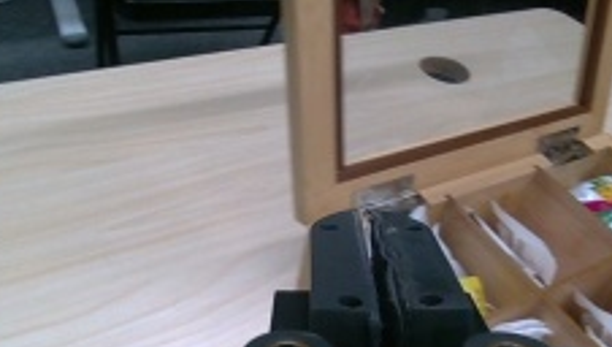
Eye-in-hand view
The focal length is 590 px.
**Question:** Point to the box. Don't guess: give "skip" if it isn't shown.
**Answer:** [610, 302]

